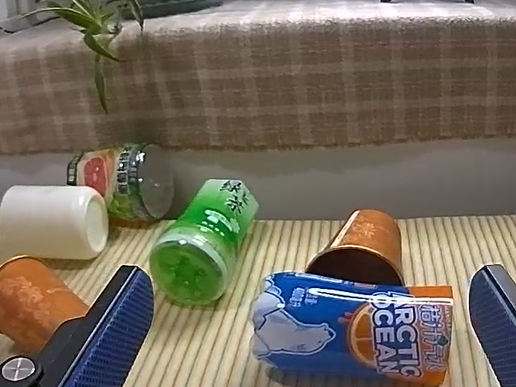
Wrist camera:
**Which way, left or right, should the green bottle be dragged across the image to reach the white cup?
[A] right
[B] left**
[B]

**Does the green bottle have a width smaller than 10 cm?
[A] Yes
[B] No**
[A]

